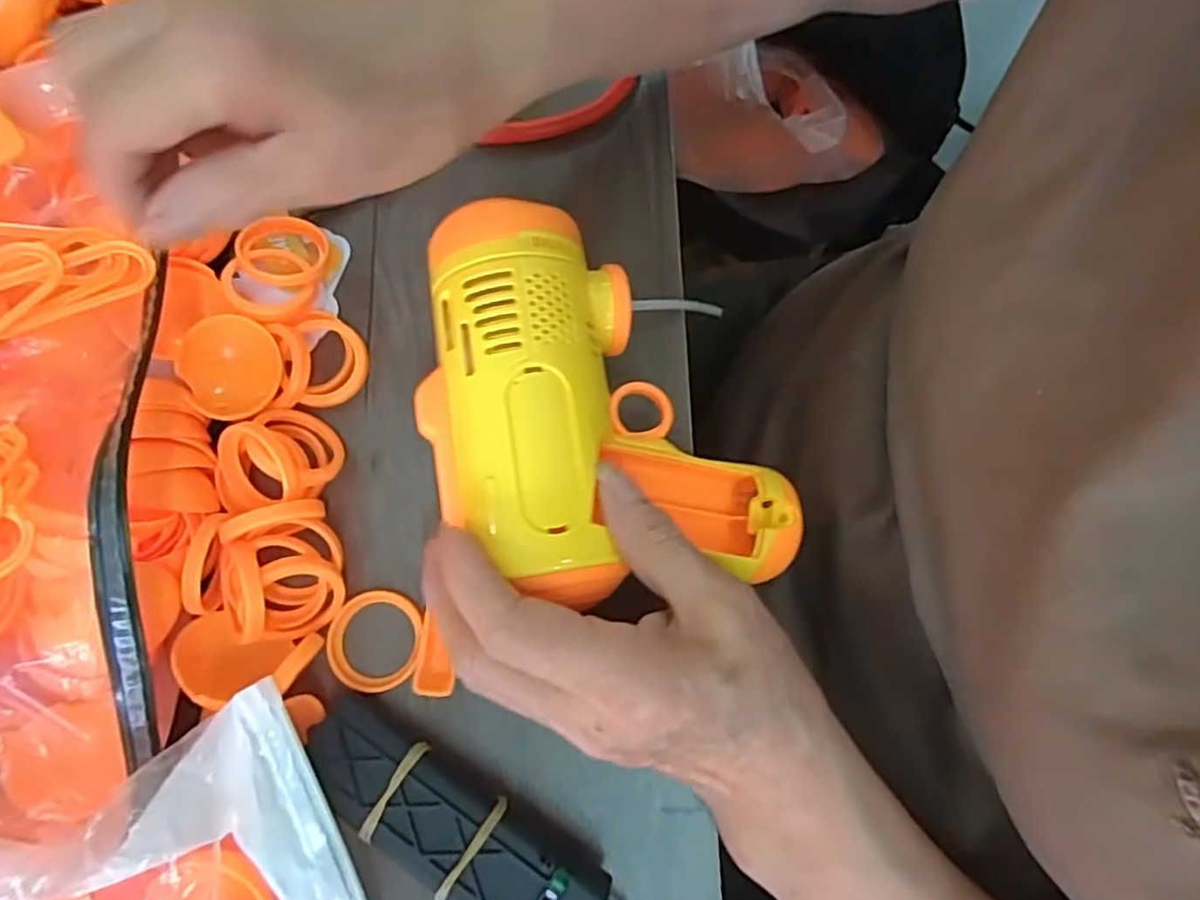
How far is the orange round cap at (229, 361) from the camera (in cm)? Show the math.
Opposite edges: (174, 367), (284, 367)
Real size ≈ 4.2 cm
Size in the image = 284 - 174 = 110 px
Focal length ≈ 680 px
Depth = focal length * real size / size in the image = 680 * 4.2 / 110 = 26.0 cm
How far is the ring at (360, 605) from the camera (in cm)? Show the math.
Opposite edges: (372, 589), (372, 694)
Real size ≈ 3.8 cm
Size in the image = 694 - 589 = 105 px
Depth = focal length * real size / size in the image = 680 * 3.8 / 105 = 24.6 cm
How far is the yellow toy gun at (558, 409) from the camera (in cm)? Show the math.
Opposite edges: (466, 204), (766, 583)
Real size ≈ 17.3 cm
Size in the image = sqrt((766 - 466)^2 + (583 - 204)^2) = 483 px
Depth = focal length * real size / size in the image = 680 * 17.3 / 483 = 24.4 cm
